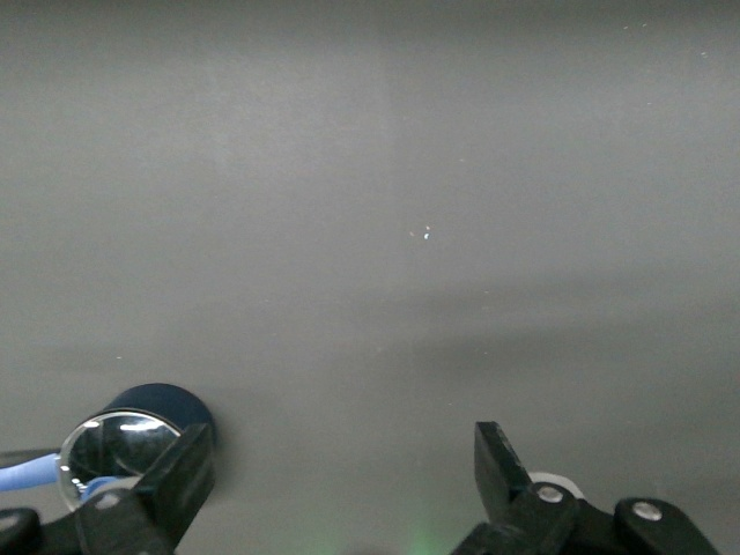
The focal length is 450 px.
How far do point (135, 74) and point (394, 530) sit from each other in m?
0.715

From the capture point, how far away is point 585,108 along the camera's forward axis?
550mm

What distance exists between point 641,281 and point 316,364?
45.5cm

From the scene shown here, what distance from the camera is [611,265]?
0.596 metres

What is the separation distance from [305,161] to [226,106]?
11.4 centimetres

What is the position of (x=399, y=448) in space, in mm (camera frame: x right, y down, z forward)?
(37, 240, 646)

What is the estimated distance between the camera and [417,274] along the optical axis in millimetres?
592

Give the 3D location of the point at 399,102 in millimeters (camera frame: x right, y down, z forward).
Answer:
(31, -219, 543)

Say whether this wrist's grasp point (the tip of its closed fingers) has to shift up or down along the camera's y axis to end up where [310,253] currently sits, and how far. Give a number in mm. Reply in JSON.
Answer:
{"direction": "up", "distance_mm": 99}

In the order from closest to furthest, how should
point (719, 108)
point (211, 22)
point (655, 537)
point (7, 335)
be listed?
point (655, 537)
point (211, 22)
point (719, 108)
point (7, 335)

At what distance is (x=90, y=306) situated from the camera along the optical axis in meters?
0.589

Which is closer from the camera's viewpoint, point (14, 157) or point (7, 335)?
point (14, 157)

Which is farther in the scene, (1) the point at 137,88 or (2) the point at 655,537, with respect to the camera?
(1) the point at 137,88

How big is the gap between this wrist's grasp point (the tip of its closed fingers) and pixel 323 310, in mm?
439

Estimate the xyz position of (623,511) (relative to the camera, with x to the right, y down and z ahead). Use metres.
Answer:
(0.055, 0.050, 0.098)

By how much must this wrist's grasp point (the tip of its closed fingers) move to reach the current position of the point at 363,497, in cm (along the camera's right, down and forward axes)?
(-0.5, 25.8, 49.9)

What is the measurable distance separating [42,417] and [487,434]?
0.708 meters

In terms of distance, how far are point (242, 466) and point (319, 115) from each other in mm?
498

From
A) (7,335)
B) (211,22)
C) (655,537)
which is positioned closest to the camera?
(655,537)

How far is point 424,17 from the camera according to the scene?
523 mm

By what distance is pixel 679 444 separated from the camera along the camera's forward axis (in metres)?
0.657

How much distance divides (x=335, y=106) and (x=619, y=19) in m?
0.353

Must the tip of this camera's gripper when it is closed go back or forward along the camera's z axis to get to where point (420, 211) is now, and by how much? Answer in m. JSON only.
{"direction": "forward", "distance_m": 0.410}

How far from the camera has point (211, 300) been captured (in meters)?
0.591

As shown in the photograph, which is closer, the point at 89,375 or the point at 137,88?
the point at 137,88

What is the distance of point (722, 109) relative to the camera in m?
0.554

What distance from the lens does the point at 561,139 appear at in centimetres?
55.8
